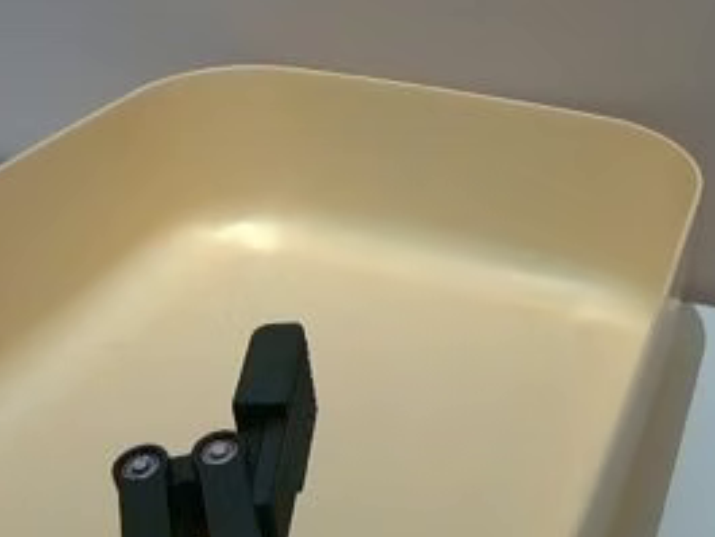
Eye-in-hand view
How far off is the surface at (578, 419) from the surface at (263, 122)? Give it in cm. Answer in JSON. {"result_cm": 20}
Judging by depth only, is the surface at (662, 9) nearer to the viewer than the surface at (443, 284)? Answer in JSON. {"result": true}
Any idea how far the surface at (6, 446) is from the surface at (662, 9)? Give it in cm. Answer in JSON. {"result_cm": 29}
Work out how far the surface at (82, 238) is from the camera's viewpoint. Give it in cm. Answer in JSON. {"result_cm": 45}
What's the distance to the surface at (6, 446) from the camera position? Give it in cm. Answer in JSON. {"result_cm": 40}
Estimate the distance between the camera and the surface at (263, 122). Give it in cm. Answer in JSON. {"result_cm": 48}
